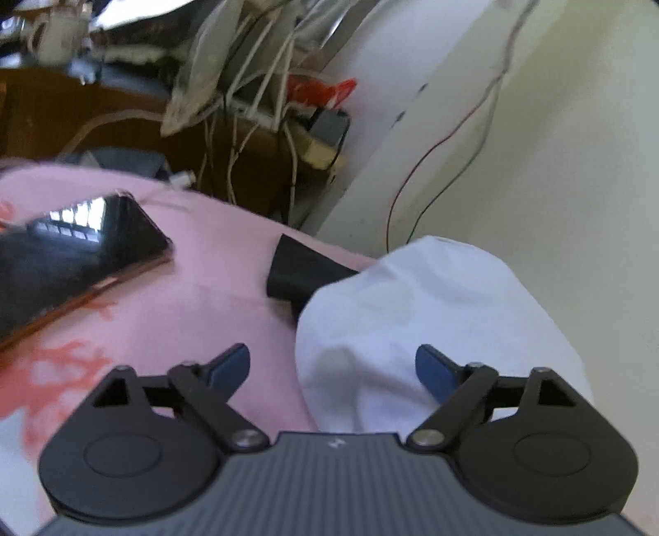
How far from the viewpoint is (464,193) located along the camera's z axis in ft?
1.80

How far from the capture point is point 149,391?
74mm

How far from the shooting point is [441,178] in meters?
0.58

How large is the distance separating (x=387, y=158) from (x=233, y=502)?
59.7cm

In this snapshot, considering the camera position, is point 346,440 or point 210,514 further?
point 346,440

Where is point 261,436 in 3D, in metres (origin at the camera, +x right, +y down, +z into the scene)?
(-0.016, 0.033, 0.056)

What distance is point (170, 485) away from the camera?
3.8cm

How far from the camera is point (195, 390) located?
7.2 centimetres

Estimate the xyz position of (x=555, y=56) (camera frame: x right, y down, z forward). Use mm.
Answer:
(482, -489, 422)

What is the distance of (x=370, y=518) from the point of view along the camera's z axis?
0.04m

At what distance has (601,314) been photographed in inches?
12.52

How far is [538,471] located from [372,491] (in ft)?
0.10

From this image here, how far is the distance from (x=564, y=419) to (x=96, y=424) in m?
0.11

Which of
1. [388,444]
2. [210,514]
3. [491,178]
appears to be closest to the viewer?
[210,514]

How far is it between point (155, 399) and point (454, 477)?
3.24 inches

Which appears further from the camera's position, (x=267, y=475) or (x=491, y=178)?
(x=491, y=178)

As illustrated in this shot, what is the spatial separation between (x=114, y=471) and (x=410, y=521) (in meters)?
0.05

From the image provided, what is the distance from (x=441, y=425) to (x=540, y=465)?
1.00 inches

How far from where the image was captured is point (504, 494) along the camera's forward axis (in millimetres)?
36

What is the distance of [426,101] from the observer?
50.7 centimetres

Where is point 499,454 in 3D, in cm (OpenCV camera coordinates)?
(3.1, 3.5, 4.7)

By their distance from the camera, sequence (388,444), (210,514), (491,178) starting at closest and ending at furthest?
1. (210,514)
2. (388,444)
3. (491,178)

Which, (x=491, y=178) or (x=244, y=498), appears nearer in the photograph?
(x=244, y=498)
